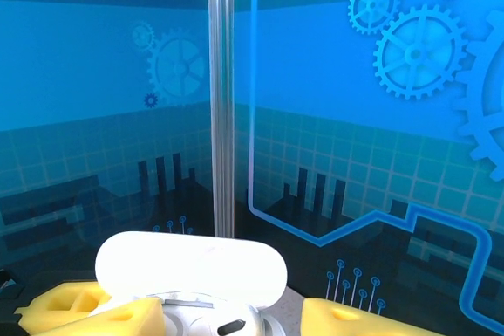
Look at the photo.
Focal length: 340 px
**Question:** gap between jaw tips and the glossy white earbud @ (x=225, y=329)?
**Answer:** About 0.3 inches.

